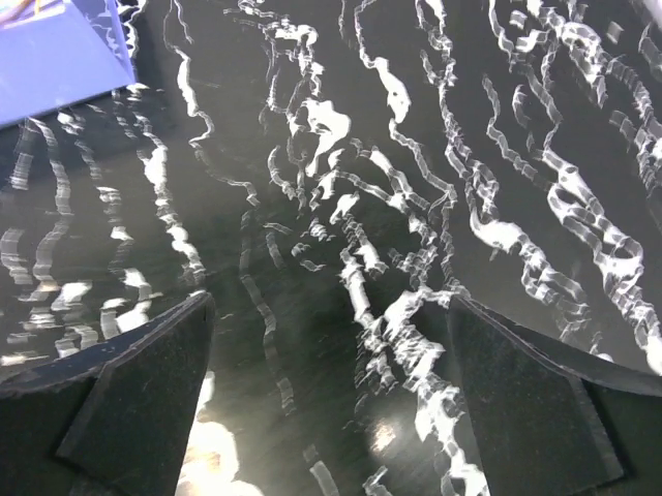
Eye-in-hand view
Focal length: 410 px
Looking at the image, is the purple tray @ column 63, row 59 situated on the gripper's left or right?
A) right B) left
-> B) left
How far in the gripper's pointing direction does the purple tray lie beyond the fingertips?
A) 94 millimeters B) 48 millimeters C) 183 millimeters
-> C) 183 millimeters
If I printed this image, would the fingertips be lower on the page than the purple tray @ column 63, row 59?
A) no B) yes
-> B) yes
